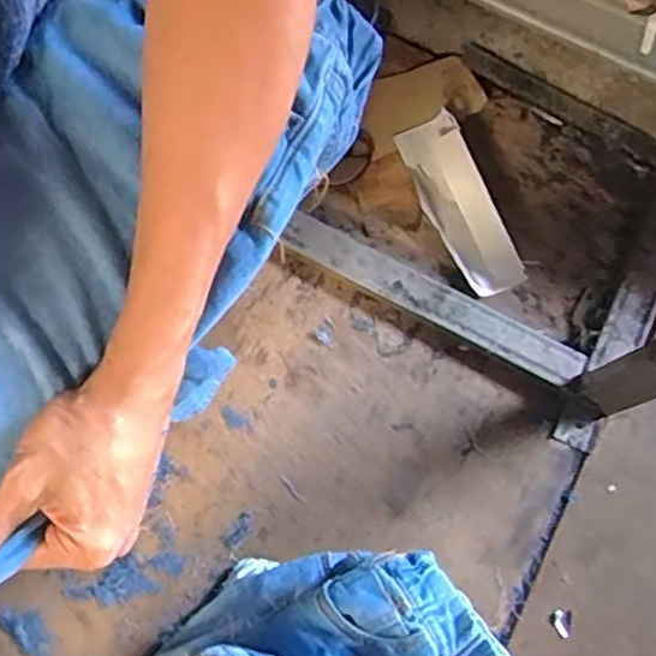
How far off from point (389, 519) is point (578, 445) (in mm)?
328

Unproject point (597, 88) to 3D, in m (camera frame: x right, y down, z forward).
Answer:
(0.430, -0.384, 1.195)

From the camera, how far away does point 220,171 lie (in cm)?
34.6

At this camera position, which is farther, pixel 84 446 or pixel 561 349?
pixel 561 349

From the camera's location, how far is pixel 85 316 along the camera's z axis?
40.2 cm

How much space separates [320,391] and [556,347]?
1.262ft

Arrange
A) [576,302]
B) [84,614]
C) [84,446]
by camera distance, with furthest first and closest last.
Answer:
[576,302]
[84,614]
[84,446]

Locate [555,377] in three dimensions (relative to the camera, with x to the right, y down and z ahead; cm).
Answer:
(36.0, 7.6, 123.0)

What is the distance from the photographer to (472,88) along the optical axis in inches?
50.65

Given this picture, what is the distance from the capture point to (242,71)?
322 millimetres

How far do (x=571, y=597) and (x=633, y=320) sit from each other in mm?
446

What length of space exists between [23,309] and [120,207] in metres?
0.077

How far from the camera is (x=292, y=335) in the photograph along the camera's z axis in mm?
1263

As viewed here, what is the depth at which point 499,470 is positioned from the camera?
123.3 cm

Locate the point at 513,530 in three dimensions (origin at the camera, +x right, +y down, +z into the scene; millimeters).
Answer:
(290, 315, 1236)

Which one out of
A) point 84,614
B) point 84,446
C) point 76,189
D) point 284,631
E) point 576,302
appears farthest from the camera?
point 576,302

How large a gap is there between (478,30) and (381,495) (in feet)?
2.536

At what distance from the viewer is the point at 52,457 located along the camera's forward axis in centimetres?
36.6

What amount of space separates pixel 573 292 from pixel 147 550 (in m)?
0.812

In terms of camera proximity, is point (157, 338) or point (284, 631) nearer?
point (157, 338)

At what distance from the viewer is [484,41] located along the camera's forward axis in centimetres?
123.2

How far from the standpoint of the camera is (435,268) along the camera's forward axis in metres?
1.253

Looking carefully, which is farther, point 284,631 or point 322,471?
point 322,471
